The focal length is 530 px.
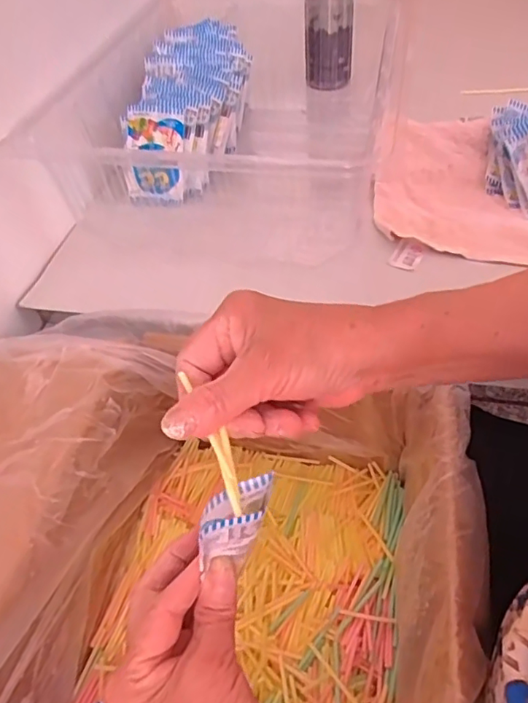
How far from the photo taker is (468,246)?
0.526 m

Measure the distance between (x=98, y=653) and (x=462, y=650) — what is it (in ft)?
0.982

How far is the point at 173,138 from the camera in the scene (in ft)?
1.989

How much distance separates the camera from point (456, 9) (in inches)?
45.45

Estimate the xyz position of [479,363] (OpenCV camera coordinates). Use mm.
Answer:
(121, 7, 289)

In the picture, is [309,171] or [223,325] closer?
[223,325]

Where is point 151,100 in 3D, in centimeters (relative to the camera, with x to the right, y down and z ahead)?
(-13.1, -29.4, 62.8)

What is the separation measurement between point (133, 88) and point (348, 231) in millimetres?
330

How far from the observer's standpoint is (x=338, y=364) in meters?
0.269

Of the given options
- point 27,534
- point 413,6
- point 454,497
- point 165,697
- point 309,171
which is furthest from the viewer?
point 413,6

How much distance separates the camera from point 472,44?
1.159 m

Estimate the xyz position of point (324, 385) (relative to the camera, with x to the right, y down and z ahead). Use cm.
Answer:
(3.1, 1.7, 27.2)

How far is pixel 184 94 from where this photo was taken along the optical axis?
0.619 m

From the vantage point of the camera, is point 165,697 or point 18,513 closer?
point 165,697

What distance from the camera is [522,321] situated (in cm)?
27.7

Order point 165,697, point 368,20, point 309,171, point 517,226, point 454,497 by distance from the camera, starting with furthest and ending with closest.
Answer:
point 368,20 > point 309,171 > point 517,226 > point 454,497 > point 165,697

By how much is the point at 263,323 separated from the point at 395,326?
6.9 cm

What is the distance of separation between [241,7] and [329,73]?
151mm

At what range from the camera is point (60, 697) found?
1.161ft

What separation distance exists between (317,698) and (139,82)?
2.230 feet

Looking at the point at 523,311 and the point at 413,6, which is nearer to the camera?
the point at 523,311

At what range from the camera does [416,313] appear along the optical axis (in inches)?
10.73

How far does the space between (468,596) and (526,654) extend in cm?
5.4
